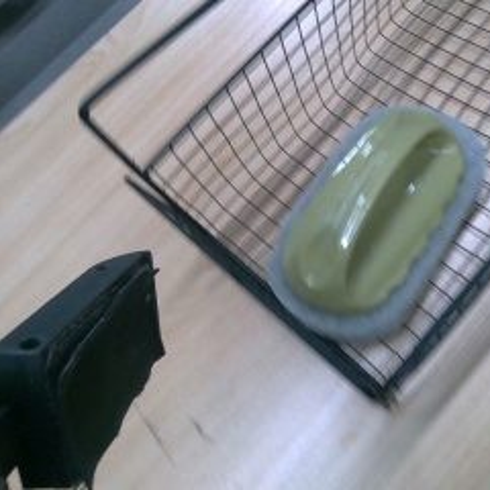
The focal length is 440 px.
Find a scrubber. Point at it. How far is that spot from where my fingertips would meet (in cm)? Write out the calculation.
Where the fingertips would meet: at (338, 274), depth: about 11.4 cm
Scrubber: at (374, 221), depth: about 20.8 cm
Forward = object depth - fingertip depth = 20.8 - 11.4 = 9.4 cm
Right of the fingertips: about 2.5 cm
Down from the fingertips: about -1.9 cm
Distance = sqrt(forward^2 + right^2 + down^2) = sqrt(9.4^2 + 2.5^2 + (-1.9)^2) = 9.9 cm
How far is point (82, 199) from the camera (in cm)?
31.1
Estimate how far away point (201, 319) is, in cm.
25.4
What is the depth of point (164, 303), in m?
0.264
